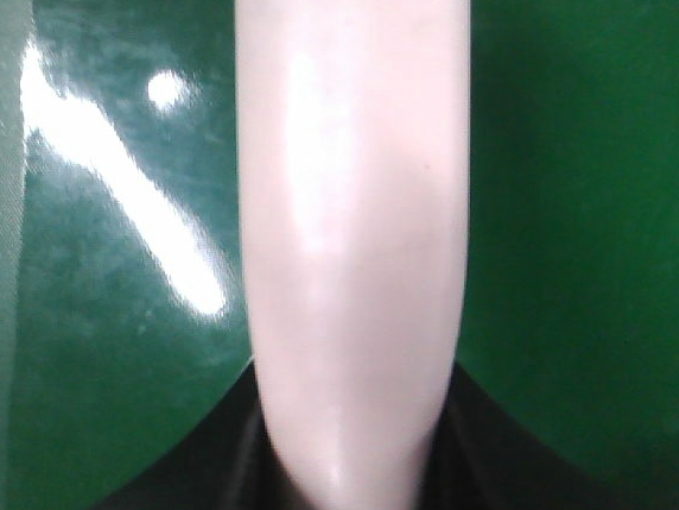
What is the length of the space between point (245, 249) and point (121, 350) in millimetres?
178

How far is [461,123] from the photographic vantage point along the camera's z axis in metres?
0.094

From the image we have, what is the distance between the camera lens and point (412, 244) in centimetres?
9.1

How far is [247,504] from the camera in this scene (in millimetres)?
78

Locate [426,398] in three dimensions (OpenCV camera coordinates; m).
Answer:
(0.014, 0.023, 0.096)

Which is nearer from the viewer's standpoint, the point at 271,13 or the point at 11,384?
the point at 271,13

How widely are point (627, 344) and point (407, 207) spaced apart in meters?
0.197

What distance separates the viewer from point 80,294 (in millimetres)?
255

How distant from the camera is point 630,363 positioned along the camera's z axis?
24.8cm

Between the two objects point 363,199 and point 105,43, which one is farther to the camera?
point 105,43

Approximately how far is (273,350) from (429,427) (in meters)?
0.028

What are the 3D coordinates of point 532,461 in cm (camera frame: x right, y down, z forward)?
(2.4, 2.6, 7.5)

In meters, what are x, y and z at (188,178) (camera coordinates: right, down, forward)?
(-0.065, -0.033, 0.253)

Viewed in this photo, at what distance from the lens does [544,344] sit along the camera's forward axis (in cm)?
24.8

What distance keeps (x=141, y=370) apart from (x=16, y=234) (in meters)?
0.080

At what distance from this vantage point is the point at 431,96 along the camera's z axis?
0.295 feet

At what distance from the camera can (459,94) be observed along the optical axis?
3.68 inches

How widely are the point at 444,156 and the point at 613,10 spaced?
21.0cm

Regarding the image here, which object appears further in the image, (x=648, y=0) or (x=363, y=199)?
(x=648, y=0)

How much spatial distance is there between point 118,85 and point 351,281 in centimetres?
20.8

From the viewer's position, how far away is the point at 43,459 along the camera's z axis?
253mm
